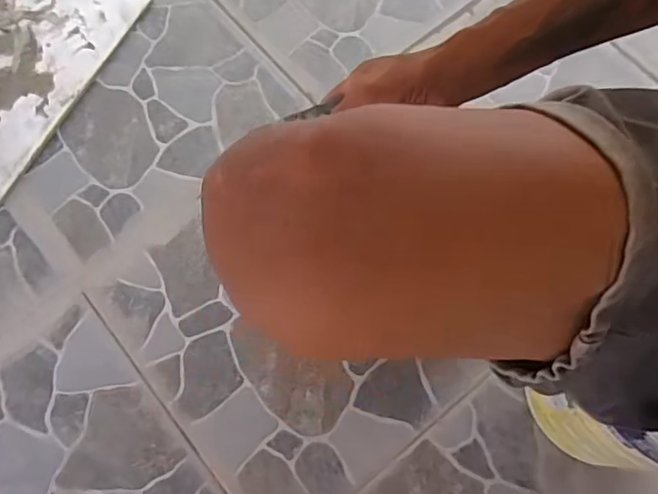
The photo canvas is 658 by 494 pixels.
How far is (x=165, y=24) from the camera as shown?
2.524 feet

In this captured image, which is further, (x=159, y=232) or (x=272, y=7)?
(x=272, y=7)

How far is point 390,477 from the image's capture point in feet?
1.981

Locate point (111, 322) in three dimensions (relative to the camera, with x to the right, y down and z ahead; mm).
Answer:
(-271, 94, 626)

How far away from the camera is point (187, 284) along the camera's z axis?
65.3cm

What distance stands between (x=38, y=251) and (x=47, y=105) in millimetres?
208

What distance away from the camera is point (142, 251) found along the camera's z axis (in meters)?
0.661

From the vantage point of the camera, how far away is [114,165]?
0.694m

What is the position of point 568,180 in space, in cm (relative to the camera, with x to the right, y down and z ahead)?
(9.8, -2.7, 24.2)

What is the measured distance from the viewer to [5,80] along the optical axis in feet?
2.310

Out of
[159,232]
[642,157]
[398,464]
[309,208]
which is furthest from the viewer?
[159,232]

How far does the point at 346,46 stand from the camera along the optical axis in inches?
31.17

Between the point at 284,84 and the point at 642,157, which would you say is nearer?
the point at 642,157

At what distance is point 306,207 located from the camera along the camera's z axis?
0.193m

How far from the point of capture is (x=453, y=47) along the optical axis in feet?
1.462

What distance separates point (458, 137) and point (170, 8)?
0.695 meters

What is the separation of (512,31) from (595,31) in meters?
0.057

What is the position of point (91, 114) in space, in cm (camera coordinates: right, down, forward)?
(-33.4, -18.2, 71.5)

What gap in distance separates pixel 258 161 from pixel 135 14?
2.275ft

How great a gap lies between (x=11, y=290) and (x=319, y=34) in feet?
1.805

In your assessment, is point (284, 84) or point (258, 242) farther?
point (284, 84)

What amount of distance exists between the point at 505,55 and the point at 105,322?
510 millimetres

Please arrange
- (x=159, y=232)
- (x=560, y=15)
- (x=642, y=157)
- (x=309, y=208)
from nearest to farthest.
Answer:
(x=309, y=208)
(x=642, y=157)
(x=560, y=15)
(x=159, y=232)
